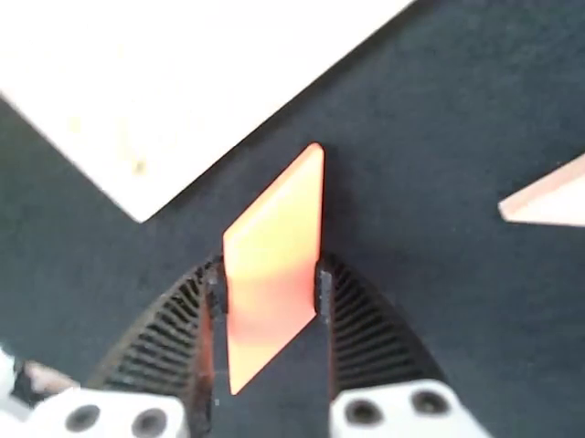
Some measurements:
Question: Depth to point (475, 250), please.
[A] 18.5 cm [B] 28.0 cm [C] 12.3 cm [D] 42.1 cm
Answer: [C]

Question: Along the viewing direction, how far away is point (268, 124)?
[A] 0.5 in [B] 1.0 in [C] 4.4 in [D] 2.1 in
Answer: [C]

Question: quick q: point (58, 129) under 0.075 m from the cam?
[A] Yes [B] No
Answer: [B]

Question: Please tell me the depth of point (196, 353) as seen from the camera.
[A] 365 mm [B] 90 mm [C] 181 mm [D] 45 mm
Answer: [B]

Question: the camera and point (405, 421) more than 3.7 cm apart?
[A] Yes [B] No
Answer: [A]

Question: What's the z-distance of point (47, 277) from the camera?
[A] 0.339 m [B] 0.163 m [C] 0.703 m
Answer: [B]

